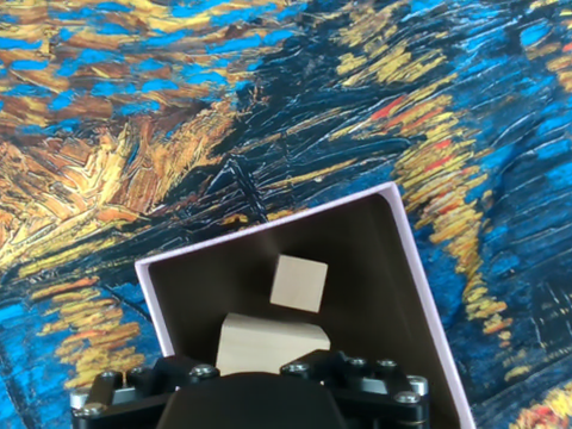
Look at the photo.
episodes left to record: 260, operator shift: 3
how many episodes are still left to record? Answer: 260 episodes
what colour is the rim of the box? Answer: pale lilac or whitish
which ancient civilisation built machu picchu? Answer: the inca
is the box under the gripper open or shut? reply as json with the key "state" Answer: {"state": "open"}
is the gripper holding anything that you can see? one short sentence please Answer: it doesn't look like it's holding anything.
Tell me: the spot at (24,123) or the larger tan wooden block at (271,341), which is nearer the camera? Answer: larger tan wooden block at (271,341)
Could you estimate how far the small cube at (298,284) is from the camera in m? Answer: 0.329
